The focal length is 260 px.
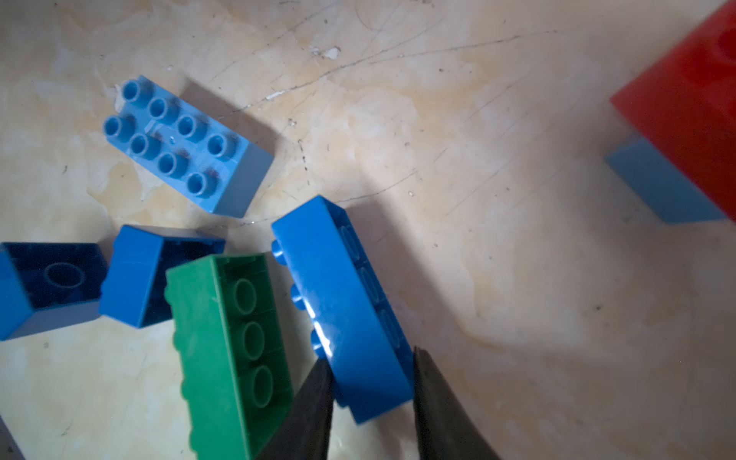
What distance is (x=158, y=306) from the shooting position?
0.314 ft

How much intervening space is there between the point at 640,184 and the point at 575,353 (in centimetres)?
6.4

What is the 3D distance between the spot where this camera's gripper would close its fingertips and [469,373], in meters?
0.040

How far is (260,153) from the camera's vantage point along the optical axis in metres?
0.113

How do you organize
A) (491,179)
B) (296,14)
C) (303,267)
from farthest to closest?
1. (296,14)
2. (491,179)
3. (303,267)

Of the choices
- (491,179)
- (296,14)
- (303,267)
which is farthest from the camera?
(296,14)

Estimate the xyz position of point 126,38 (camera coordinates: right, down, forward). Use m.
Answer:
(-0.137, -0.098, 0.144)

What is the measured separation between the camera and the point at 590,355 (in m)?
0.097

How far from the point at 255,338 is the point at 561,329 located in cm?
11.9

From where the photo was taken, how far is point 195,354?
0.087m

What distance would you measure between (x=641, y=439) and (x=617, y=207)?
0.079 m

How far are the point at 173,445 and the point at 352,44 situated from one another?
0.639 ft

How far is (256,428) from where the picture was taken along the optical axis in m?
0.086

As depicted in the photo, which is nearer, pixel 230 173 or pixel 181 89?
pixel 230 173

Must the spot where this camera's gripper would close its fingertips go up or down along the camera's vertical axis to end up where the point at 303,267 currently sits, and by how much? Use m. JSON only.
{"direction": "up", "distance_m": 0.038}

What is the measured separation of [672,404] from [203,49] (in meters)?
0.249

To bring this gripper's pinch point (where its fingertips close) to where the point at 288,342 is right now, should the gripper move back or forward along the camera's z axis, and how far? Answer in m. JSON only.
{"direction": "forward", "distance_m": 0.020}

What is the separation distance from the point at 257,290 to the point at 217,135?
0.061 meters

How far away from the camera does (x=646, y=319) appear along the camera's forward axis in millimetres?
96

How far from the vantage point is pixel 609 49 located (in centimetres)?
10.5

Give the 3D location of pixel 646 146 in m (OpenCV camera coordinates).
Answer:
(0.093, -0.025, 0.086)

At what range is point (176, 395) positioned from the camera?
4.77 inches

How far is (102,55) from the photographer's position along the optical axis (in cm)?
14.6

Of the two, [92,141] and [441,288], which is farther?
[92,141]

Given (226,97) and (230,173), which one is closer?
(230,173)

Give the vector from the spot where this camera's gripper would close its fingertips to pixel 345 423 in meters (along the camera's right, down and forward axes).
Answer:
(-0.011, 0.027, 0.014)

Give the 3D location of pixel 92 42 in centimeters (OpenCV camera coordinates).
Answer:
(-16.0, -9.8, 14.8)
